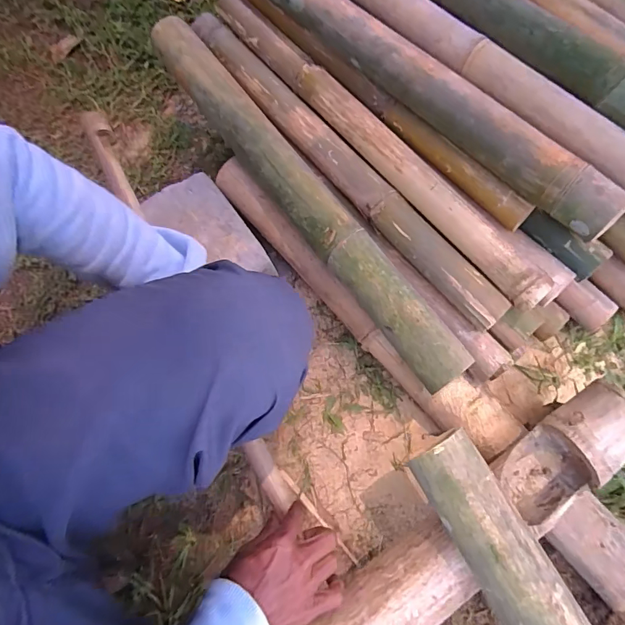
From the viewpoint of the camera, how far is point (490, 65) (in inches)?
20.71

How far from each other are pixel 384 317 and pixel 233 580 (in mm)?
319

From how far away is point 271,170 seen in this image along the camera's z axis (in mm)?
611

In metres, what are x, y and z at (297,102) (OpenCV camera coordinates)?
(-0.021, -0.326, 0.647)

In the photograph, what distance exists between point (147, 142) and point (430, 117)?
584mm

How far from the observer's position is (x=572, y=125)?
0.488 m

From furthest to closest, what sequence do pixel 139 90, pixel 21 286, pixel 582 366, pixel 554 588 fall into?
pixel 139 90 → pixel 21 286 → pixel 582 366 → pixel 554 588

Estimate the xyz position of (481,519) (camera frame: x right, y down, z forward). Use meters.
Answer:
(0.165, 0.198, 0.424)

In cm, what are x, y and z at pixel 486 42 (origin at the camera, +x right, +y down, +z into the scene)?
(22.6, -34.9, 51.7)

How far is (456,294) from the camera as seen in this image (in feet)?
1.798

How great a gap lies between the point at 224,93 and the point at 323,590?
650mm

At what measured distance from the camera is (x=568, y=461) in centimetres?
55.1

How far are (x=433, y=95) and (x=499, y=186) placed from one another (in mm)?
144

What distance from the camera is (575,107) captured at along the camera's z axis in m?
0.478

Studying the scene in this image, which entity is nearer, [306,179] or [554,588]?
[554,588]

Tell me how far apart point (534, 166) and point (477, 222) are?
0.310ft

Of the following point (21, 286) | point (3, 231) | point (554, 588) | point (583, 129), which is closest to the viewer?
point (3, 231)

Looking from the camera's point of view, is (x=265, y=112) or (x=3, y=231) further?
(x=265, y=112)

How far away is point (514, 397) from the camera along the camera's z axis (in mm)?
651

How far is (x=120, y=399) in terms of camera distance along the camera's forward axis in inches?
11.43

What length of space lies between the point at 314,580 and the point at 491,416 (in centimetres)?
30.5

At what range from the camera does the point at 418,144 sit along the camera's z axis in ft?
1.921

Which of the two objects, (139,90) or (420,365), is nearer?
(420,365)
